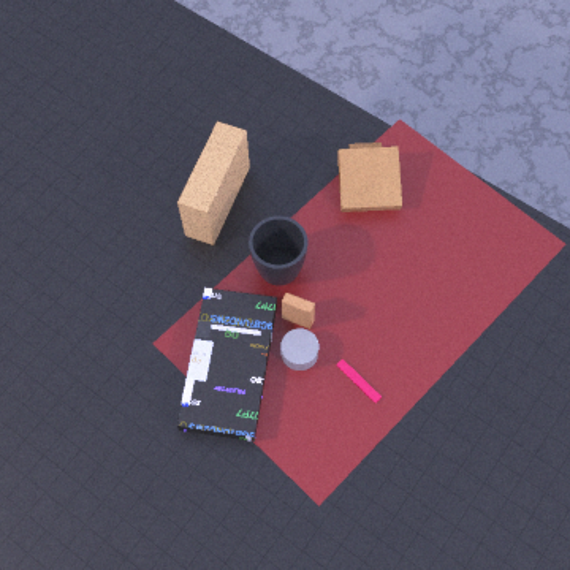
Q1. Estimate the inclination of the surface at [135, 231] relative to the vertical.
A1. 90°.

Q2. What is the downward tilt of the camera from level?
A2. 65°.

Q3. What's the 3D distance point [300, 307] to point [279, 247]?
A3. 12 centimeters.

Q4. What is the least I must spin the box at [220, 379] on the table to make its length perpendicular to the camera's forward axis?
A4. 82°.

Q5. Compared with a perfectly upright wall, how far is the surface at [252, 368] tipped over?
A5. 90°.

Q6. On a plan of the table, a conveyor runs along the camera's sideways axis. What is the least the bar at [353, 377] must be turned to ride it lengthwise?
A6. 47°.

